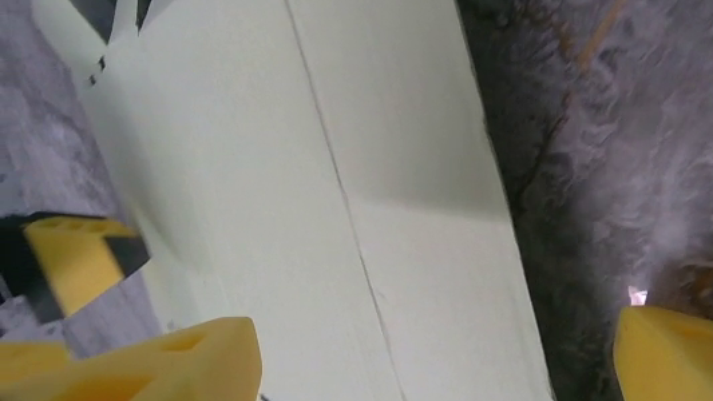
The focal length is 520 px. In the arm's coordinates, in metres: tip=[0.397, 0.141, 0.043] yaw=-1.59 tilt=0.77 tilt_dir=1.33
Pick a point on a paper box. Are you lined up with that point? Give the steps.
Paper box: at (286, 119)
Where the gripper would land if lowered vertically: (521, 273)
Gap right in the image ≈ -0.086 m
Gap up in the image ≈ 0.020 m
Image right, in the arm's axes = (cos(yaw), sin(yaw)) = (cos(-1.59), sin(-1.59)) = (-0.019, -1.000)
Image up, in the arm's axes = (-sin(yaw), cos(yaw)) = (1.000, -0.019)
Move = gap right × image right + gap up × image up = -0.086 × (-0.019, -1.000) + 0.020 × (1.000, -0.019) = (0.022, 0.086) m
Goal = tip + move = (0.397, 0.141) + (0.022, 0.086) = (0.419, 0.227) m
Length of the move = √(0.022² + 0.086²) = 0.089 m
Lined up (within 0.02 m)? 0.089 ≥ 0.02, so no
